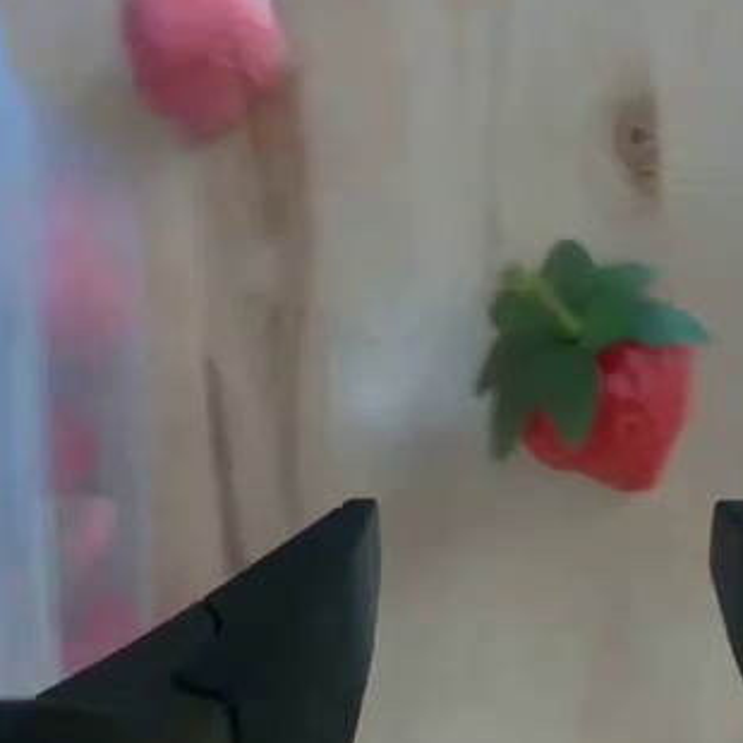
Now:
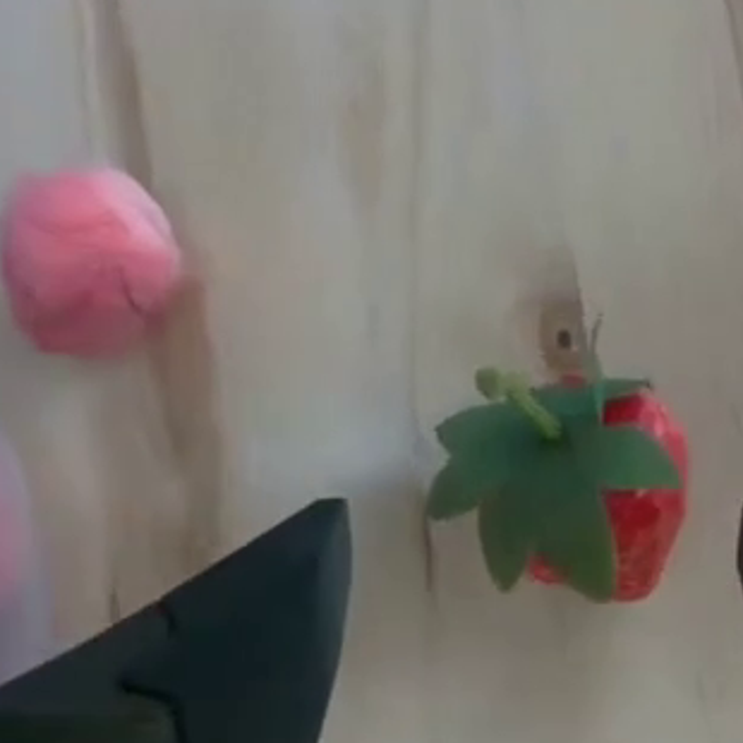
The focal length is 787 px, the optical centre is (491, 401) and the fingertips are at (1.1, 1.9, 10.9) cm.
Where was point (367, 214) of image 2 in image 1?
[461, 24]
